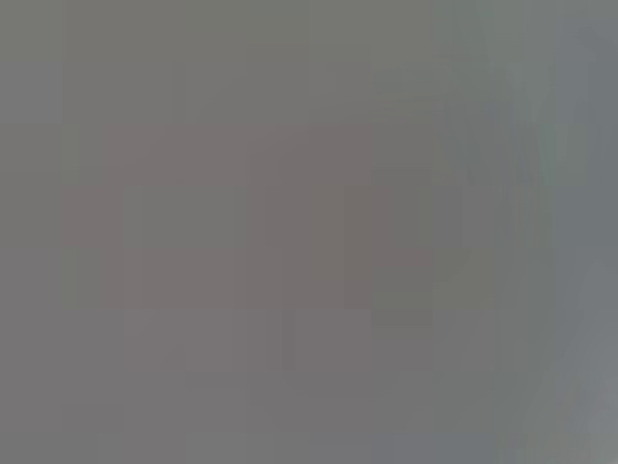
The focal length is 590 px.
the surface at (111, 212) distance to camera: 7 cm
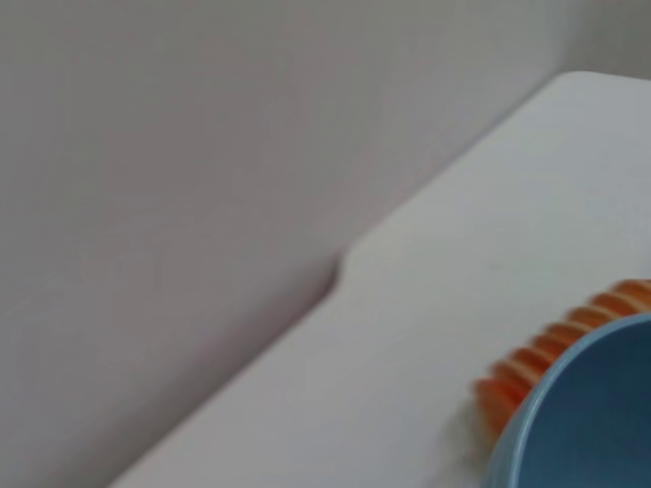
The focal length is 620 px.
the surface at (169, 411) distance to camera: 37 cm
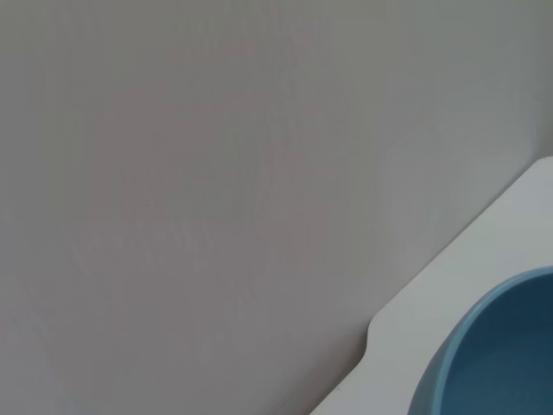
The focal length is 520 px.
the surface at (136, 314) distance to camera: 32 cm
